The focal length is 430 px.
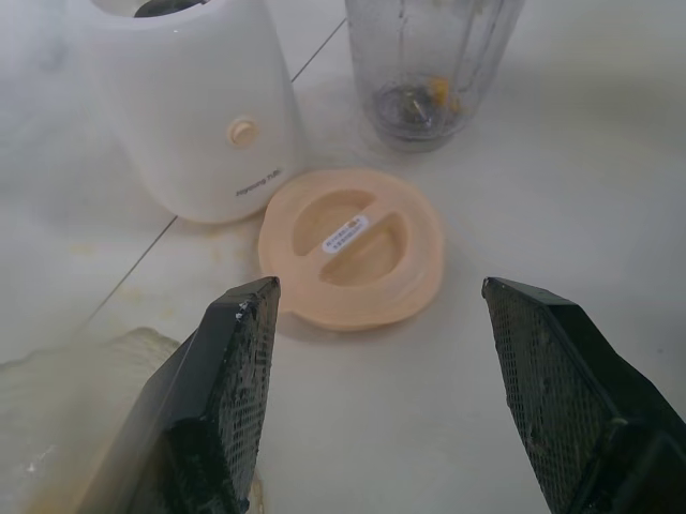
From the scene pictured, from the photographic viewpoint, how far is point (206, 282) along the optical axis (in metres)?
0.291

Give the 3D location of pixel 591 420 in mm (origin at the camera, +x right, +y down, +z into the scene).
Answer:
(36, 24, 60)

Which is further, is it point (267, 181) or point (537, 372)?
point (267, 181)

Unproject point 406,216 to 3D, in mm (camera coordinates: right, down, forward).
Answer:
(43, -27, 285)

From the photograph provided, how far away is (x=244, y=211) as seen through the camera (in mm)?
309

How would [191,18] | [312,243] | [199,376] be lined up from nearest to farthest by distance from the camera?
[199,376] → [191,18] → [312,243]

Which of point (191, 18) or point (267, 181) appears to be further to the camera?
point (267, 181)

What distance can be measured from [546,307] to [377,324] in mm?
181

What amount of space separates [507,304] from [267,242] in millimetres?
211

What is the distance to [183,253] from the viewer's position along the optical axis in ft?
1.003

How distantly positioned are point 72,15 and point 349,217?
0.193 metres

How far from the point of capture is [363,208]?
294 millimetres

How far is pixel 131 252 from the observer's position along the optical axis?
0.308m

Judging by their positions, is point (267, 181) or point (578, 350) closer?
point (578, 350)

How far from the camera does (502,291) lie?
0.089 meters

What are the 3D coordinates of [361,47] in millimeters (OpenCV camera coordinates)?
(13, -140, 282)

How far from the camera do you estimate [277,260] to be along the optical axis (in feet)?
0.881

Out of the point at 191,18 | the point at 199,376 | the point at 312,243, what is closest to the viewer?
the point at 199,376

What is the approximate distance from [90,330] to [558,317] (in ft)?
0.950

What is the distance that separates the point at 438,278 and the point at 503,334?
17.0 cm

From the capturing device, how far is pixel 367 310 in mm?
248

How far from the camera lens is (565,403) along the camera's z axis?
66 millimetres

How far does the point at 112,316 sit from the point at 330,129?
228mm
